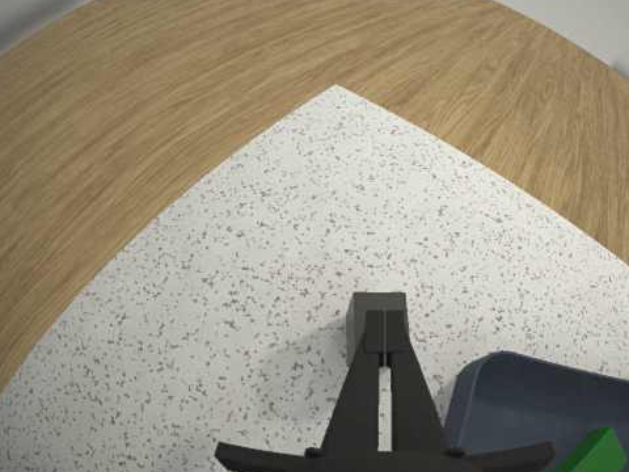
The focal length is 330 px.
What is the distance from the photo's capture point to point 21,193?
113.8cm

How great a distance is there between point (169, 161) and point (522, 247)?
4.242 ft

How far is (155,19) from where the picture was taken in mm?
2033

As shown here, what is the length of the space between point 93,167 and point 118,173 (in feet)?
0.548

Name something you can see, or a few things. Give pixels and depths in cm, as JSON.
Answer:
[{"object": "tray", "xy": [565, 418], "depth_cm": 16.3}]

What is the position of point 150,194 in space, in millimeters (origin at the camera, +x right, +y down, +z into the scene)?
(-633, -144, 1149)

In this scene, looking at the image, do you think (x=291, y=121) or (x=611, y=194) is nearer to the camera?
(x=291, y=121)

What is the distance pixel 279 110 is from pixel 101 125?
925 millimetres

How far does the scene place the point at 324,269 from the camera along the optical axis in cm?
23.2

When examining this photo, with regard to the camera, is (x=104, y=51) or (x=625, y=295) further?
(x=104, y=51)

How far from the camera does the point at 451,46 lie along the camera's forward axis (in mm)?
1914

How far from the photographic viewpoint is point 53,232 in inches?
41.18

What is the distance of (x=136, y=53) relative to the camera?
1730mm

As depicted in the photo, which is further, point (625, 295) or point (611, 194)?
point (611, 194)

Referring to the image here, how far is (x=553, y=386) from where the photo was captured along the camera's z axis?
177 millimetres

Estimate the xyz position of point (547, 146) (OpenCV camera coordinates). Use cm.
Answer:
(123.5, -48.0, 140.0)

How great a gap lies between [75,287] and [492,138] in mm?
1886

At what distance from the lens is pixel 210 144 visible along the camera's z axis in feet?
4.218
